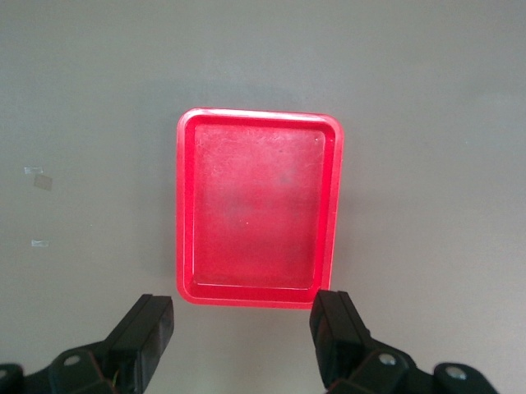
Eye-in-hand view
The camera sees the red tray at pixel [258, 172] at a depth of 541 mm.
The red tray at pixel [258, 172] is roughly 262 mm across.
